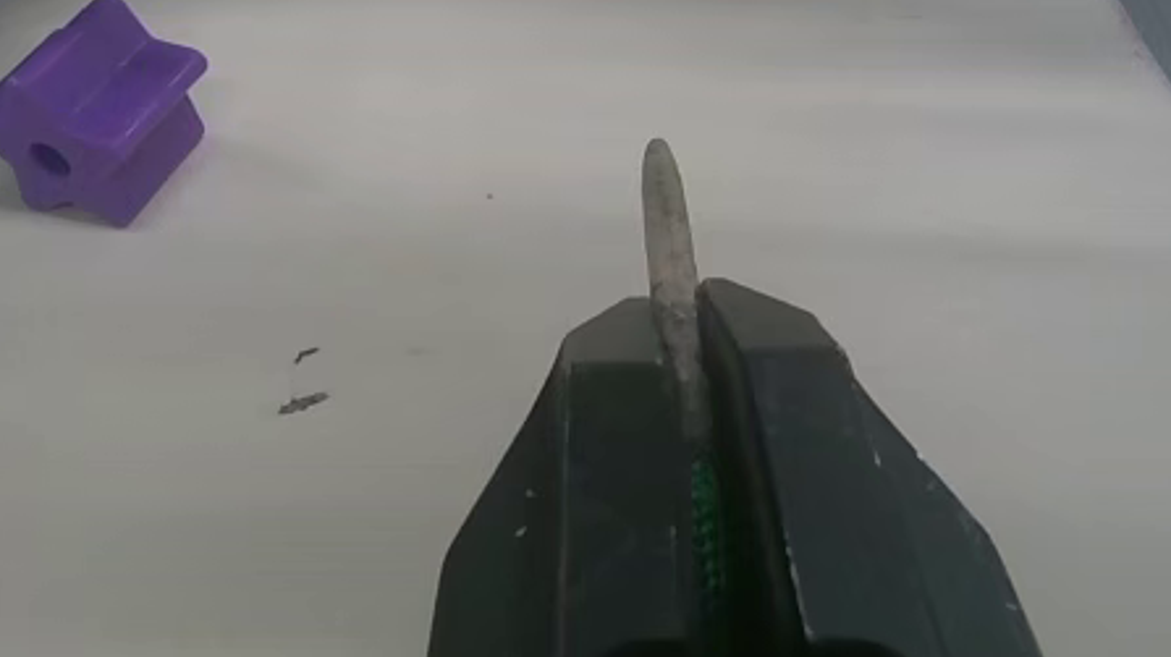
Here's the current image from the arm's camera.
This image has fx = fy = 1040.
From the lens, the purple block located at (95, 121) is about 7.1 inches away.
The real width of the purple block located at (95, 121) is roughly 1.5 inches.
